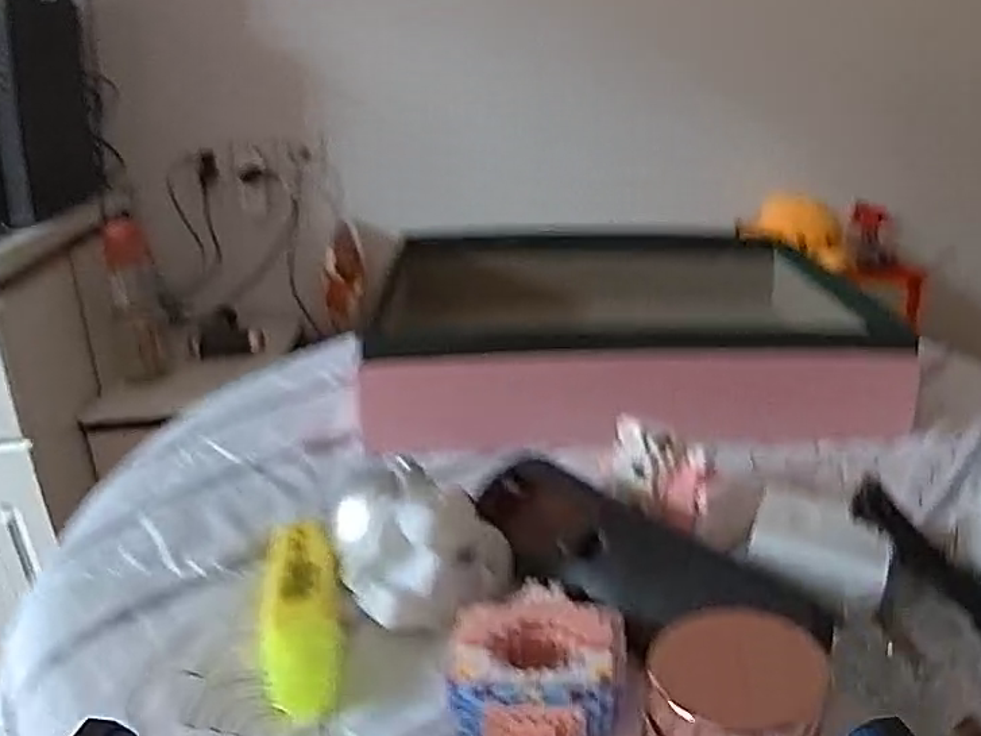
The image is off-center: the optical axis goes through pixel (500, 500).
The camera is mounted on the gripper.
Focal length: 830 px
### Where is the yellow toy located with respect to the camera? Answer as x, y, z in mm, with axes x right, y down, z forward.
(-59, 43, 262)

